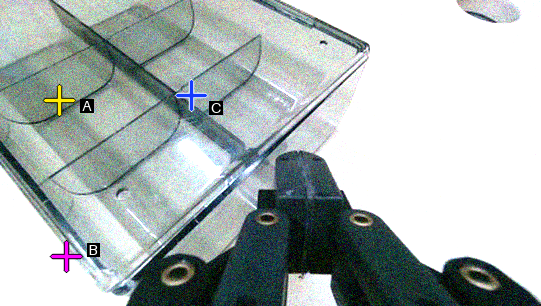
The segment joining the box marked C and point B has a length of 10.2 centimetres.
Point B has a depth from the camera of 11.5 centimetres.
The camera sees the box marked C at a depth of 16.9 centimetres.
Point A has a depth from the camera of 16.2 centimetres.
